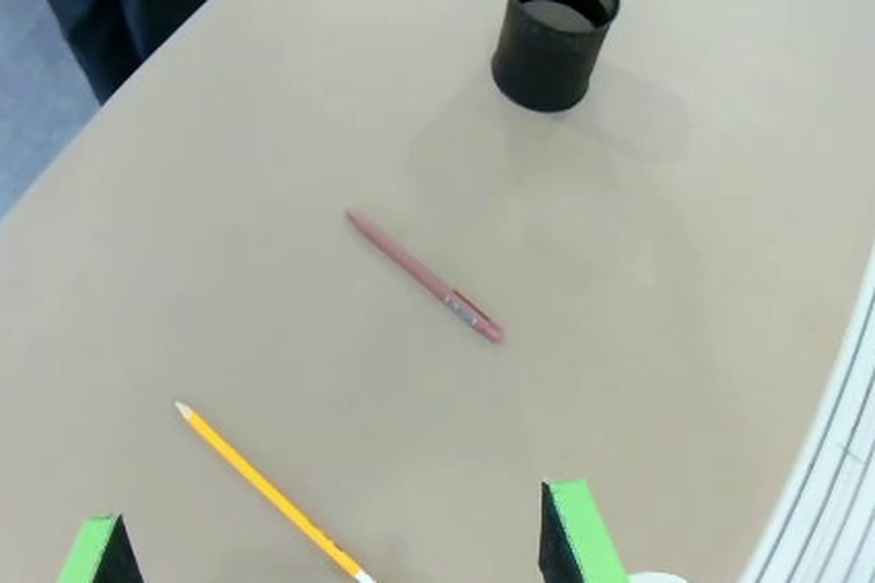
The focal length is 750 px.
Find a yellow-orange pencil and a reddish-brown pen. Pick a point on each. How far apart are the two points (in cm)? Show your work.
Yellow-orange pencil: at (276, 497), depth ≈ 47.0 cm
Reddish-brown pen: at (427, 272), depth ≈ 52.0 cm
Offset across the image ≈ 17.9 cm
Depth offset = 52.0 - 47.0 = 5.0 cm
Distance = √(offset across the image² + depth offset²) = √(17.9² + 5.0²) = 18.6 cm
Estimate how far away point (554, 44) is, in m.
0.485
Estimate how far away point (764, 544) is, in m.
0.562
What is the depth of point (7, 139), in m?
1.707
